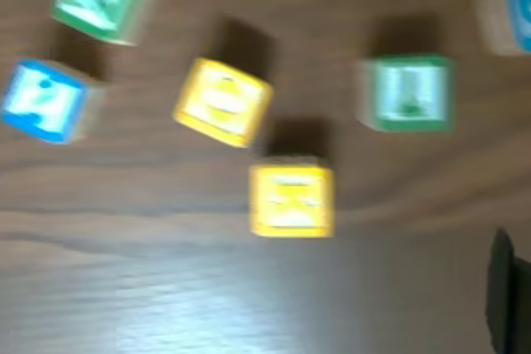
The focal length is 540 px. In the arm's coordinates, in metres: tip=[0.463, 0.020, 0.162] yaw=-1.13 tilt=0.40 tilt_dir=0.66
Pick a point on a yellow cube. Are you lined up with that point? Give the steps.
Yellow cube: pixel (291, 185)
Spot straight below the gripper: (250, 179)
Gap right in the image ~ 0.019 m
Gap up in the image ~ 0.002 m
Image right, in the arm's axes = (cos(yaw), sin(yaw)) = (cos(-1.13), sin(-1.13)) = (0.427, -0.904)
Image up, in the arm's axes = (-sin(yaw), cos(yaw)) = (0.904, 0.427)
Move = gap right * image right + gap up * image up = 0.019 * (0.427, -0.904) + 0.002 * (0.904, 0.427) = (0.010, -0.016) m
New position = tip + move = (0.463, 0.020) + (0.010, -0.016) = (0.473, 0.004) m
Length of the move = sqrt(0.010**2 + (-0.016)**2) = 0.019 m
Lined up (within 0.02 m)? 0.019 < 0.02, so yes
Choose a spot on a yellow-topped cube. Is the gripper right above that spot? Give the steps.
Yellow-topped cube: pixel (224, 100)
Spot straight below the gripper: (250, 179)
Gap right in the image ~ -0.010 m
Gap up in the image ~ 0.039 m
Image right, in the arm's axes = (cos(yaw), sin(yaw)) = (cos(-1.13), sin(-1.13)) = (0.427, -0.904)
Image up, in the arm's axes = (-sin(yaw), cos(yaw)) = (0.904, 0.427)
Move = gap right * image right + gap up * image up = -0.010 * (0.427, -0.904) + 0.039 * (0.904, 0.427) = (0.031, 0.026) m
New position = tip + move = (0.463, 0.020) + (0.031, 0.026) = (0.494, 0.046) m
Length of the move = sqrt(0.031**2 + 0.026**2) = 0.040 m
Lined up (within 0.02 m)? 0.040 >= 0.02, so no
